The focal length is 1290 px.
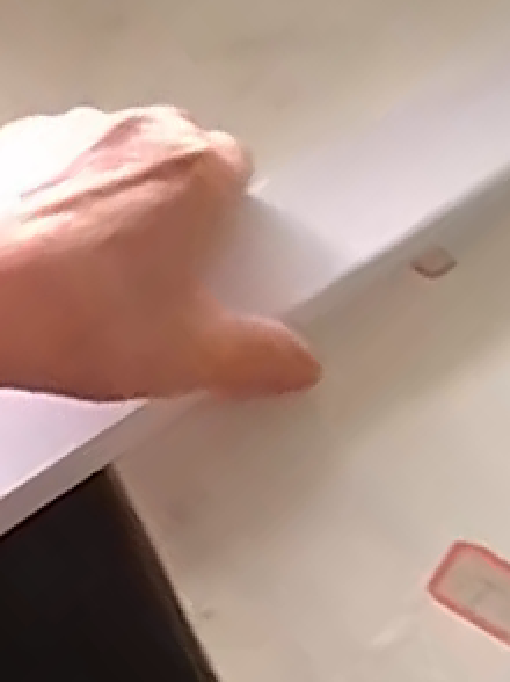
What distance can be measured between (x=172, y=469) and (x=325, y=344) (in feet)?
0.228

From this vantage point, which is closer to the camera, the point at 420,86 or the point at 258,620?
the point at 258,620

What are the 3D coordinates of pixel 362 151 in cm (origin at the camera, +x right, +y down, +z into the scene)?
(4.0, -7.1, 48.7)

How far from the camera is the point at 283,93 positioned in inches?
20.11

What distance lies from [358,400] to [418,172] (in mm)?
95

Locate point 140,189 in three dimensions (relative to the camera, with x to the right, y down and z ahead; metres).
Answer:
(-0.033, -0.044, 0.369)

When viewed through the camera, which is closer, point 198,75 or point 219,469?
point 219,469

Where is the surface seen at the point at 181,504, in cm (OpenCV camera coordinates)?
(-2.3, 5.2, 41.3)

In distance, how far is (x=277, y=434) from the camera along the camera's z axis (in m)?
0.429

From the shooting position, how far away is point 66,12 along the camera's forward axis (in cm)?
53.1

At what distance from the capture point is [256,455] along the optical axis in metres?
0.425

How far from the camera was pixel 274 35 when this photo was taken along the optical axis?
0.525m

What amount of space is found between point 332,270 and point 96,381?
4.33 inches

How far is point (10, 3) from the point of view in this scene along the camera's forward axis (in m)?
0.538

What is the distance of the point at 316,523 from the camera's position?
0.412m

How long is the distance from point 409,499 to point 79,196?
0.473ft

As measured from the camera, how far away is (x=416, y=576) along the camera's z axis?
403 mm

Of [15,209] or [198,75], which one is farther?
[198,75]

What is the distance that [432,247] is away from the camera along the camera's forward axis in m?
0.462

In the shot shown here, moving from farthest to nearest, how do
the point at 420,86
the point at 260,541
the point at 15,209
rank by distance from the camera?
the point at 420,86 → the point at 260,541 → the point at 15,209

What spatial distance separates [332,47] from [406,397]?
6.40 inches

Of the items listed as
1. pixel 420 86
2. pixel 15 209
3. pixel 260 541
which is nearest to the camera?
pixel 15 209

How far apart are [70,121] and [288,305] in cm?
9.8
